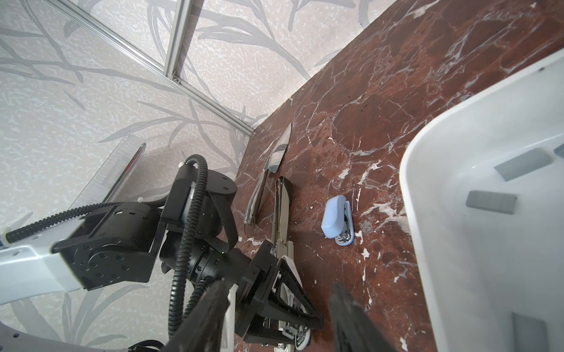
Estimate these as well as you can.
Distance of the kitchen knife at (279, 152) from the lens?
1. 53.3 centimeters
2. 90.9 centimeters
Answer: 1.
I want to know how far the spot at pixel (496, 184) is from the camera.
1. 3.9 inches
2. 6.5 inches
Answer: 2.
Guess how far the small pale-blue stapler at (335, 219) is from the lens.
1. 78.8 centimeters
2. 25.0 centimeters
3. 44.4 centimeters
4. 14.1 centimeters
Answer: 2.
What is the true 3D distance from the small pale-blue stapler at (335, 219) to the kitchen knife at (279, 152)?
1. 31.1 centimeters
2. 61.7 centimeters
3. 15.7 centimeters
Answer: 1.
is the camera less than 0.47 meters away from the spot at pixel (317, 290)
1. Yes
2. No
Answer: 1.
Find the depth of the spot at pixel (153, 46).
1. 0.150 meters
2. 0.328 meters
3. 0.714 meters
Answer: 3.
